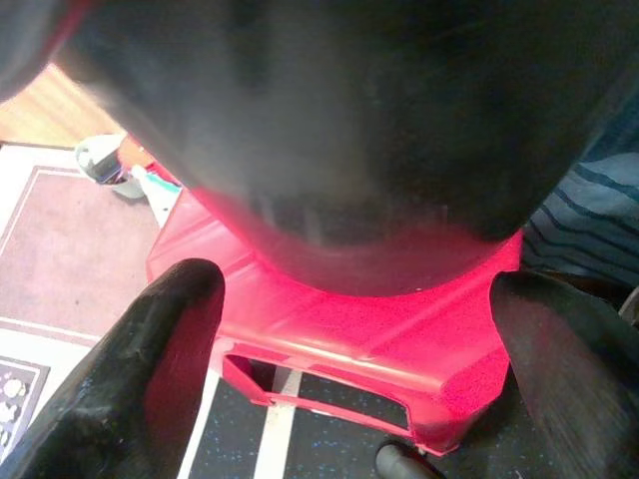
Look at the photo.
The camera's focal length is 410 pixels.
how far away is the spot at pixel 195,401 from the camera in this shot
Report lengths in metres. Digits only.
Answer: 0.079
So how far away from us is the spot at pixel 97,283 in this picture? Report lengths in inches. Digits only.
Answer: 37.4
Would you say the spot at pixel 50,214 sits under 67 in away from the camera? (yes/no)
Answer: yes
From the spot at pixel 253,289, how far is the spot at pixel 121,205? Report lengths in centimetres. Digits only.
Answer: 85.6
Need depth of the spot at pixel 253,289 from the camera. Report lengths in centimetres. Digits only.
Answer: 29.9
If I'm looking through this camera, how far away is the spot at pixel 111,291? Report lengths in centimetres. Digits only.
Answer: 93.5
